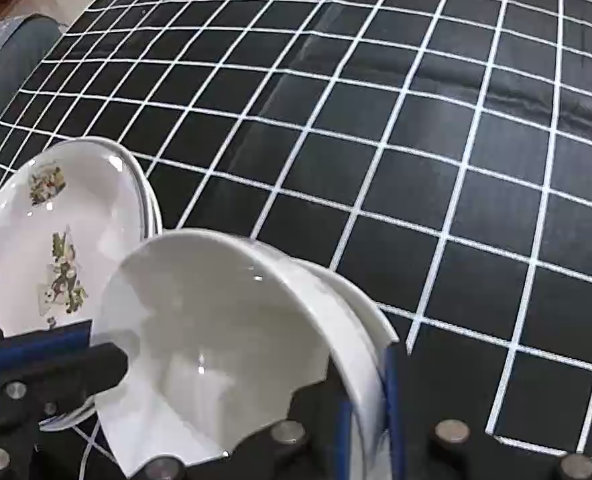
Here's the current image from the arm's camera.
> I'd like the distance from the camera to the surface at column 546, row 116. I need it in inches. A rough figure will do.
I'd say 8 inches.
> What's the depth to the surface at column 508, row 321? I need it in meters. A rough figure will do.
That's 0.17 meters.
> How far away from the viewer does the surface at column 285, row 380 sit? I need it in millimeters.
Around 145 millimeters.
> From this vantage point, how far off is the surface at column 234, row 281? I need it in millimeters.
142 millimeters, roughly.
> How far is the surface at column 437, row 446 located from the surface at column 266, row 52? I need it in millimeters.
Straight line: 291 millimeters.
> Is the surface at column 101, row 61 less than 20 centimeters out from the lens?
no
